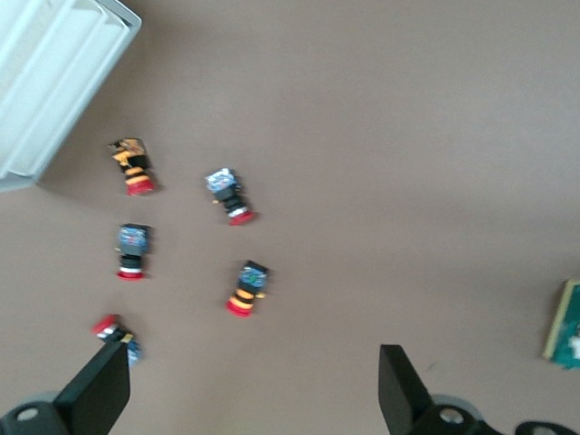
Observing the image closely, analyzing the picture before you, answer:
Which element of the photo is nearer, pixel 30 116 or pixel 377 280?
pixel 30 116

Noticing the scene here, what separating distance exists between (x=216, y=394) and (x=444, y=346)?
357 millimetres

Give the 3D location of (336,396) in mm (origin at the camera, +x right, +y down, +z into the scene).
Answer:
(72, 276, 664)

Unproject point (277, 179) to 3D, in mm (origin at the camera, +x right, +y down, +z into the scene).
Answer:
(-18, -54, 605)

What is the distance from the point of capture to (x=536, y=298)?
631 mm

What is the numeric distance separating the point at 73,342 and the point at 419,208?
563 mm

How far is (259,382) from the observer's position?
662 mm

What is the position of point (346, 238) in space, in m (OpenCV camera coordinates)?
(0.081, 0.031, 0.619)

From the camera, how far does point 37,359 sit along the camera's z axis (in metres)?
0.663

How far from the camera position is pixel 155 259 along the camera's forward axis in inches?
24.79

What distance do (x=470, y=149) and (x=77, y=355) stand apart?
26.18 inches

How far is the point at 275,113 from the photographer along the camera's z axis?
58.8cm

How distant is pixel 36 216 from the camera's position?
24.46 inches

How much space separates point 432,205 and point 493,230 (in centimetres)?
9.6

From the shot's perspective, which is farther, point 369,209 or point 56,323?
point 56,323

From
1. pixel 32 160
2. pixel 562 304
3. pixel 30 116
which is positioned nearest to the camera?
pixel 30 116

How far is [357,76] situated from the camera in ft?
1.895

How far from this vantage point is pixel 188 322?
64.7cm

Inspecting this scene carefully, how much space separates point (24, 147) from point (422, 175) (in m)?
0.537

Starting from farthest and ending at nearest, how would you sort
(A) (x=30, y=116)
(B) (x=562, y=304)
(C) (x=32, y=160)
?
(B) (x=562, y=304) → (C) (x=32, y=160) → (A) (x=30, y=116)

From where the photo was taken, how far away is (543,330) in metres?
0.640

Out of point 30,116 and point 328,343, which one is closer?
point 30,116

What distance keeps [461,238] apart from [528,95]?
0.708 ft
